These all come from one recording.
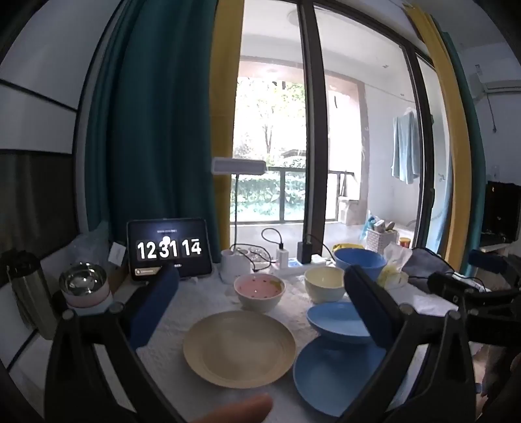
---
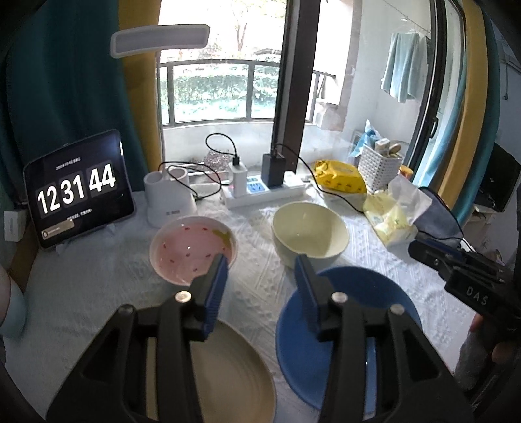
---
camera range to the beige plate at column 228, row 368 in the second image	0.17 meters
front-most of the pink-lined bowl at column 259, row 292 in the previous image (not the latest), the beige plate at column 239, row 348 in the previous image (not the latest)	the beige plate
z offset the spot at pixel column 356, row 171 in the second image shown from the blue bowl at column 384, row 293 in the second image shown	0.27 meters
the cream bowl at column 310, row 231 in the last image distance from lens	0.34 meters
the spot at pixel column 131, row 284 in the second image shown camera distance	0.24 meters
